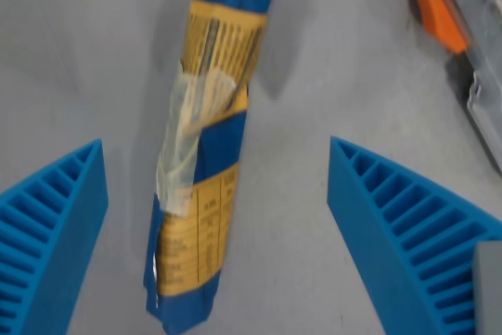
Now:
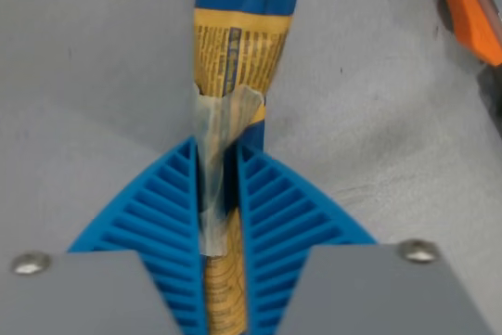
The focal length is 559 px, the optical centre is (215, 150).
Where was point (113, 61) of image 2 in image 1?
[124, 48]
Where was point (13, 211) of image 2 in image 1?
hidden
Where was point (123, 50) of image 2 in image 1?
[133, 39]
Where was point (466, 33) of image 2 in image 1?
[431, 24]
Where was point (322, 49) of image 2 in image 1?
[307, 39]
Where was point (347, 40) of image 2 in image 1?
[329, 31]
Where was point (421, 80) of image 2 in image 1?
[395, 67]
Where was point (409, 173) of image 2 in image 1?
[386, 150]
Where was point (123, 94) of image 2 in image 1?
[133, 77]
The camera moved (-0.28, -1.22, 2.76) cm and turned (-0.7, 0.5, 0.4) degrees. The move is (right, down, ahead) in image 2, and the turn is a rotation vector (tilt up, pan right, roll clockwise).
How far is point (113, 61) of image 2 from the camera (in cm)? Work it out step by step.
In image 1: (124, 48)
Lens distortion: small
Without the rotation = (124, 48) rotated by (0.7, -0.5, -0.4) degrees = (118, 41)
Shift in y = 41 - 61 = -20 px
Pixels from centre = 41 - 150 = -109 px
Depth = (focal length * move down - pixels from centre * move ahead) / shift = (559 * (-1.22) - (-109) * 2.76) / (-20) = (-681.98 - (-300.84)) / (-20) = -381.14 / (-20) = 19.1 cm
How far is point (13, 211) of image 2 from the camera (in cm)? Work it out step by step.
In image 1: hidden, so can't triangulate
Estimated depth ≈ 22.3 cm
